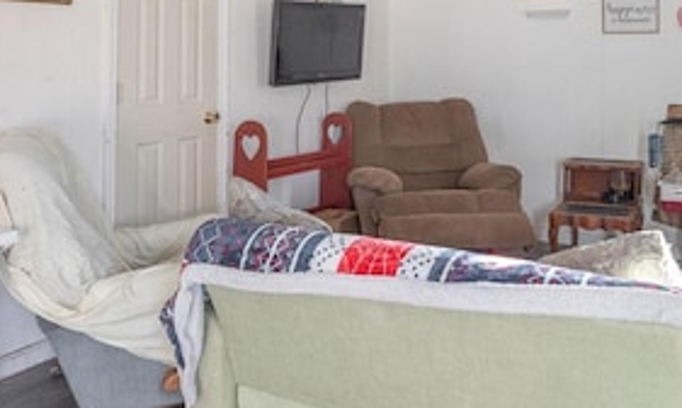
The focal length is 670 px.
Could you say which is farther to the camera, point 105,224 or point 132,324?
point 105,224

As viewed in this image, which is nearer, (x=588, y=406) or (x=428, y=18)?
(x=588, y=406)

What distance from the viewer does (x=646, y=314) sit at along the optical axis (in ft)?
4.29

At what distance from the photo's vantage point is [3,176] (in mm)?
2397

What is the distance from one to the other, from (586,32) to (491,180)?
1.29 metres

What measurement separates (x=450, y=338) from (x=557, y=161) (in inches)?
136

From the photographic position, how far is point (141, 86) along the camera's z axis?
11.6ft

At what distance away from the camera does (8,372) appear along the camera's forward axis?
3215 mm

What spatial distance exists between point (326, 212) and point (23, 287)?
211 cm

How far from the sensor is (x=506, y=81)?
4842mm

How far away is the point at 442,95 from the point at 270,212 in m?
3.15

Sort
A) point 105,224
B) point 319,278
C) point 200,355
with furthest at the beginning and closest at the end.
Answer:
point 105,224 → point 200,355 → point 319,278

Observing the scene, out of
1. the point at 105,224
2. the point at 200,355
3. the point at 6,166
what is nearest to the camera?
the point at 200,355

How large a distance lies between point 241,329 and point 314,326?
252mm

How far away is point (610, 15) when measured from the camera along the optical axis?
4278 mm

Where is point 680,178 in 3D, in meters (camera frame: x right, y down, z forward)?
(2.03, -0.14, 3.73)

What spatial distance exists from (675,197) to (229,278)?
285 centimetres

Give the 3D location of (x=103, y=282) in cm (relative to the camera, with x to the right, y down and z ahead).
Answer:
(-73, 23, 236)

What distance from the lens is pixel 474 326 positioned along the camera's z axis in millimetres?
1525

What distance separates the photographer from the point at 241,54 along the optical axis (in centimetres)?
409

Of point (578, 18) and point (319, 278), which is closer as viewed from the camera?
point (319, 278)

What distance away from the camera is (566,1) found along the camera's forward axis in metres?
4.47

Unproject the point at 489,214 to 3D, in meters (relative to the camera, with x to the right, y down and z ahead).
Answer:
(0.89, 0.06, 3.91)
